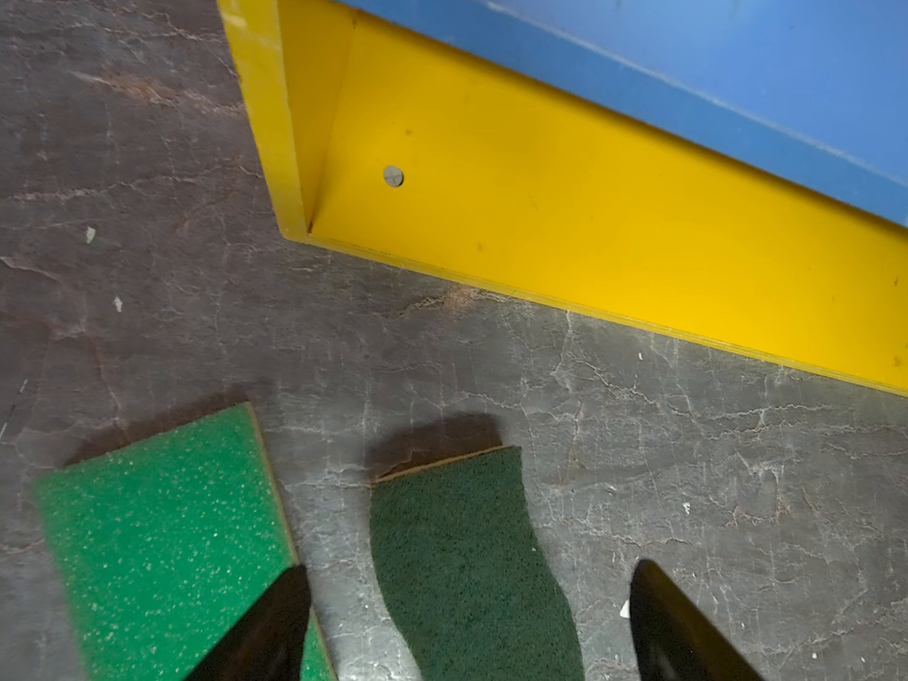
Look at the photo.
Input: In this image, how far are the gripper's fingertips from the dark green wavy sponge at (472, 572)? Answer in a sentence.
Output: It measures 9.5 cm.
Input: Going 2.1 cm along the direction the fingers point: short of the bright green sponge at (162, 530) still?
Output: yes
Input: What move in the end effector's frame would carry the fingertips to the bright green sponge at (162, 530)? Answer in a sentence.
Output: It's 10.9 cm left, 4.1 cm down and 4.9 cm forward in the gripper's frame.
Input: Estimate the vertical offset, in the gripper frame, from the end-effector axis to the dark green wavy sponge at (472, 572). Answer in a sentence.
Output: You'd move 7.5 cm down.
